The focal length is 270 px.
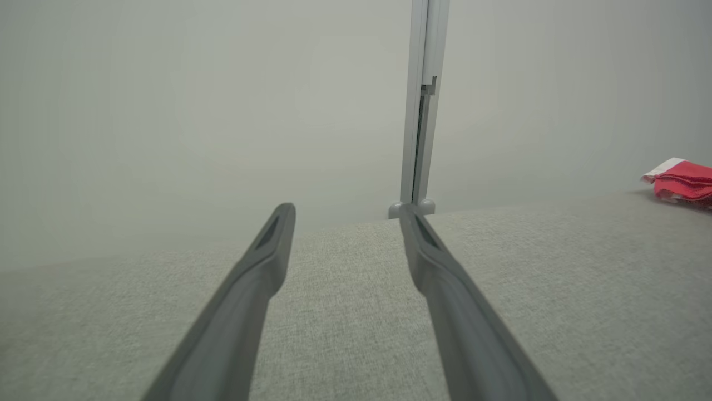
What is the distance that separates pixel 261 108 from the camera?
0.475 m

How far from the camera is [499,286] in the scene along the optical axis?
19.4 centimetres

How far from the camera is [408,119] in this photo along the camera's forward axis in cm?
54.1

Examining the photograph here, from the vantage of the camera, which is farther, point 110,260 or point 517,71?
point 517,71

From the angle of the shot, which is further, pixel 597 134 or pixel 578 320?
pixel 597 134

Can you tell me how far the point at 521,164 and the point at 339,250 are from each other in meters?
0.572

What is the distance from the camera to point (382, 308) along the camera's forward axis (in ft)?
0.591

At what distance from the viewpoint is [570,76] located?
0.574 m

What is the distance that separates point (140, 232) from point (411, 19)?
2.102 feet

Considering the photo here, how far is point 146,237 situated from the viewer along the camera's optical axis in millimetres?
524

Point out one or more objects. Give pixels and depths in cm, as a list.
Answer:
- upright grey metal post (421, 111): 55.6 cm

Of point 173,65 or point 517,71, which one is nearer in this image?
point 173,65

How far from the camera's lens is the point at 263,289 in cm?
7.4

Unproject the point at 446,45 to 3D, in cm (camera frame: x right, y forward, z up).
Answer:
(16.5, 49.7, 27.1)

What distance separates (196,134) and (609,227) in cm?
59.0

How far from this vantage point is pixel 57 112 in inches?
16.17

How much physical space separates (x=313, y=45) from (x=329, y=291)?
0.411m

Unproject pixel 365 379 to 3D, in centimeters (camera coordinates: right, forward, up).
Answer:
(0.4, 13.7, -9.4)
